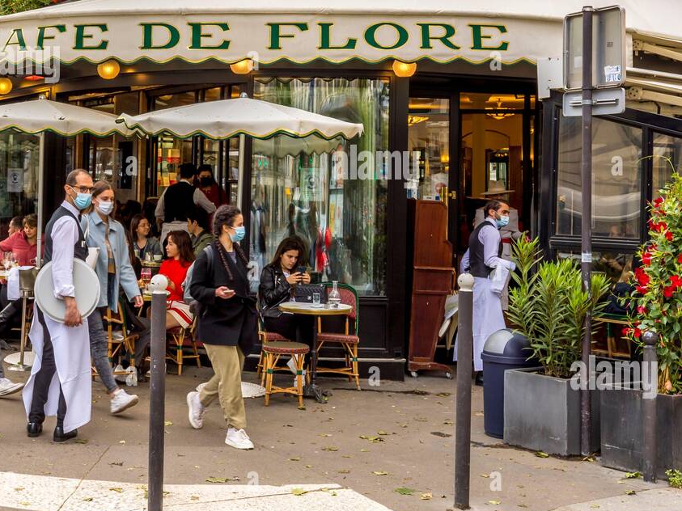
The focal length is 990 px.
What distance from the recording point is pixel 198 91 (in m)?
12.9

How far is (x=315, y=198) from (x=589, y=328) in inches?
163

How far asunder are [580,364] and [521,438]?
0.75m

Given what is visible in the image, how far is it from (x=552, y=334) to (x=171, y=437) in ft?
9.83

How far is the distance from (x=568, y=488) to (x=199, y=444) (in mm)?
2714

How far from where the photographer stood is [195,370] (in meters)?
10.7

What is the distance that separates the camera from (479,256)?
10540 mm

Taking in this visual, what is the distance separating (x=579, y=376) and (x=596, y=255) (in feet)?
3.96

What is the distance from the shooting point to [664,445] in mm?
6601

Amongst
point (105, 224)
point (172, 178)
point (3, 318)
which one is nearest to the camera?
point (105, 224)

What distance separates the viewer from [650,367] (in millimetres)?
6667

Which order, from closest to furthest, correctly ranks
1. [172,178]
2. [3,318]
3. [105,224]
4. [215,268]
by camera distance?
[215,268] → [105,224] → [3,318] → [172,178]

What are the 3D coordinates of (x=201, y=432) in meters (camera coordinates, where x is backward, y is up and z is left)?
(-7.85, -1.37, 1.08)

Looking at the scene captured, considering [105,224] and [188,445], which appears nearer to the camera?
[188,445]

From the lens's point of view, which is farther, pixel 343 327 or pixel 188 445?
pixel 343 327

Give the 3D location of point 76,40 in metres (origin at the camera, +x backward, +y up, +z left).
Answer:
(-9.55, 2.07, 2.55)

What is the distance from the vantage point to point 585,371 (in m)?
7.16

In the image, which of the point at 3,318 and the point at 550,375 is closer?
the point at 550,375

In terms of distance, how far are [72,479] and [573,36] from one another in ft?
14.7

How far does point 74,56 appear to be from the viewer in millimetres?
9579

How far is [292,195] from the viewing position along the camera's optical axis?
1072cm

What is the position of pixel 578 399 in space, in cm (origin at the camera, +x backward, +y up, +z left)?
(-720, -105, -172)

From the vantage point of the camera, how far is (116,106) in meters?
14.5
